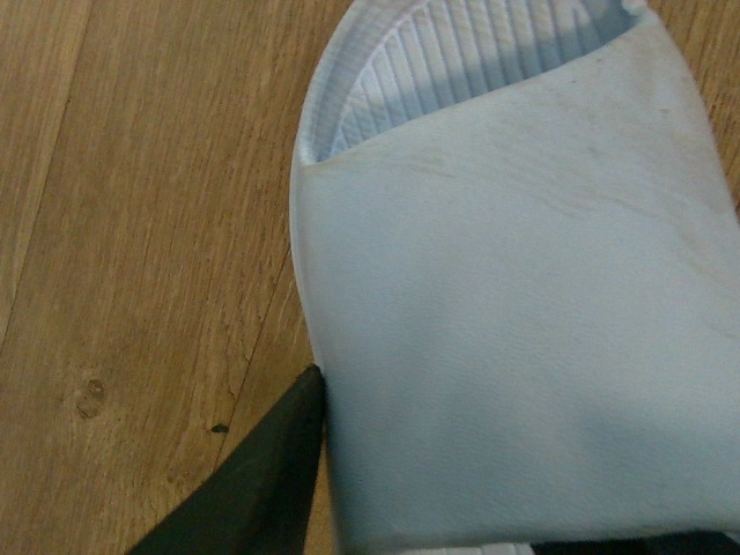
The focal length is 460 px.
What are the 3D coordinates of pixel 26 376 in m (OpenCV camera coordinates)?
(-0.132, 0.036, 0.175)

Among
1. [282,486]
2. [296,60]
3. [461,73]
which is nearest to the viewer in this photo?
[282,486]

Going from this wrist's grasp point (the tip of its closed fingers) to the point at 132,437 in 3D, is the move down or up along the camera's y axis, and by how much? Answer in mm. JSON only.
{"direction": "down", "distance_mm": 32}

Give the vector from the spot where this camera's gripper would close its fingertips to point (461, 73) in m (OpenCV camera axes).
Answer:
(0.012, -0.069, 0.003)

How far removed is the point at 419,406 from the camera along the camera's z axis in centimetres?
7.6

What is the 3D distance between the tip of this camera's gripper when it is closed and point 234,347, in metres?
0.069

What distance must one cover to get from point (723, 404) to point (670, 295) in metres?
0.018

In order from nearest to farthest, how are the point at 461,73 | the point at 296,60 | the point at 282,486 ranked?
the point at 282,486, the point at 461,73, the point at 296,60

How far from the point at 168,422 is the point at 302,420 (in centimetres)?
9.9

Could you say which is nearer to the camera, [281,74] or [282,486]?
[282,486]

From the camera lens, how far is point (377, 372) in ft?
0.269

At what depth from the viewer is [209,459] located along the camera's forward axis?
150 mm

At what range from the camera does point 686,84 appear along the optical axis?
9.9cm

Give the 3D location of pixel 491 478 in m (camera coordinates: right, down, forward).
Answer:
(0.018, 0.029, 0.069)

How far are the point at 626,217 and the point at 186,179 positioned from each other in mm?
130

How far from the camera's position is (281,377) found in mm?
142

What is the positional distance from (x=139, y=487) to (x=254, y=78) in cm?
14.3

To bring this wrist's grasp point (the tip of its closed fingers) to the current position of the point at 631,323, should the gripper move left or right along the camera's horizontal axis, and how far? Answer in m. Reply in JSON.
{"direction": "right", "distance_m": 0.032}

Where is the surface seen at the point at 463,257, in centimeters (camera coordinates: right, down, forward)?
(1.6, -0.4, 8.0)

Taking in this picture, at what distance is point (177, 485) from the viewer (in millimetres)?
154

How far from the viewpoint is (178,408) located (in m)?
0.154

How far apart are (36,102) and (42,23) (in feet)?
0.095

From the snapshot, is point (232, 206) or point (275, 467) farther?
point (232, 206)

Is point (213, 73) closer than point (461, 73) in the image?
No

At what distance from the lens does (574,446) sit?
67mm

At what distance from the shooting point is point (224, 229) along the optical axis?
0.148 metres

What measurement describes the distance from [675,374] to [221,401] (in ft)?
0.413
